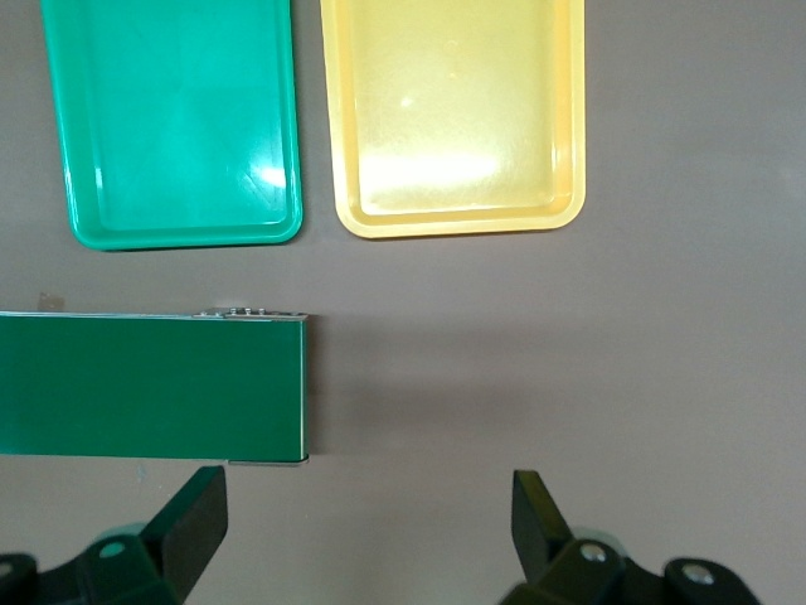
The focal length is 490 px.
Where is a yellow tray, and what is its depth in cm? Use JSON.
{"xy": [457, 95], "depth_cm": 52.6}
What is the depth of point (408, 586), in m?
0.601
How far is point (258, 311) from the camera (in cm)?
54.9
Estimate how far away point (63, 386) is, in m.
0.497
